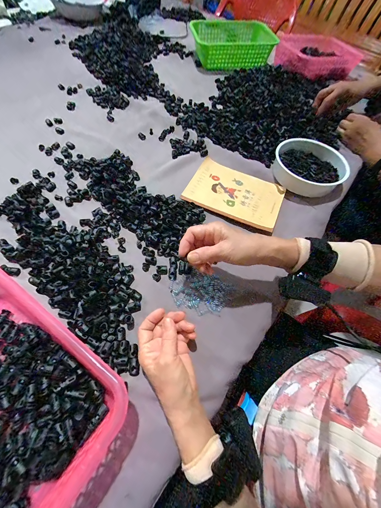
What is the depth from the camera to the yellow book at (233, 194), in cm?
47.7
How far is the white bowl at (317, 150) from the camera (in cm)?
49.6
